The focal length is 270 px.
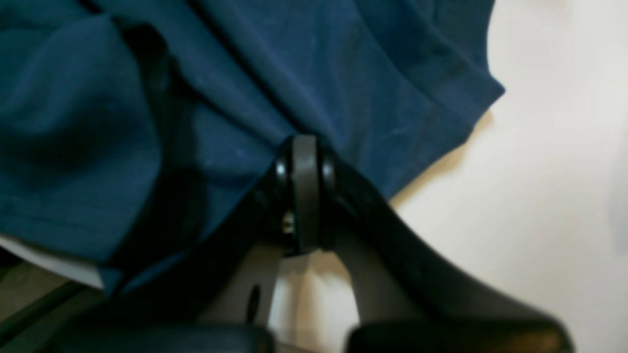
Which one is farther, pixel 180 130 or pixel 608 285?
pixel 608 285

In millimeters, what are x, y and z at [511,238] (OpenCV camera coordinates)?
(92, 29, 125)

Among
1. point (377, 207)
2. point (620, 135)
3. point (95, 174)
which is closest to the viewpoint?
point (377, 207)

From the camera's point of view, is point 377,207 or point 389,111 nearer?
point 377,207

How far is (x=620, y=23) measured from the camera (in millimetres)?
120

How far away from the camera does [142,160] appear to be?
0.329ft

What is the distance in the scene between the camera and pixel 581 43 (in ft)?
0.390

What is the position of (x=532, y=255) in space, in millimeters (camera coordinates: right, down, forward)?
(104, 38, 127)

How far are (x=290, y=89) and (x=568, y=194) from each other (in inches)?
5.45

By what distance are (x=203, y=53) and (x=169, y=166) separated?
4.6 centimetres

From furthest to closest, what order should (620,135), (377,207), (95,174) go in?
(620,135) > (95,174) > (377,207)

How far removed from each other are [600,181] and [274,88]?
16.0 cm

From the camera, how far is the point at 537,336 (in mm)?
36

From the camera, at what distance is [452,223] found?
12.1cm

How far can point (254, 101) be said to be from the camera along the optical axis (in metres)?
0.108

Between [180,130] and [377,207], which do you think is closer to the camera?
[377,207]

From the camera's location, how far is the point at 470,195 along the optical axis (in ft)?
0.396

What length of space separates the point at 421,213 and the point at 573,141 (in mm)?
80

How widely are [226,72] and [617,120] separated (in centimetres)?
18.1

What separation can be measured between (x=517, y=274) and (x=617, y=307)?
67 millimetres

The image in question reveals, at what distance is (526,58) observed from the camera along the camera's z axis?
117mm

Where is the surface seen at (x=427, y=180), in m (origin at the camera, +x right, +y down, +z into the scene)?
(0.050, 0.002, 0.119)

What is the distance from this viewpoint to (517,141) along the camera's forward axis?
0.394 ft
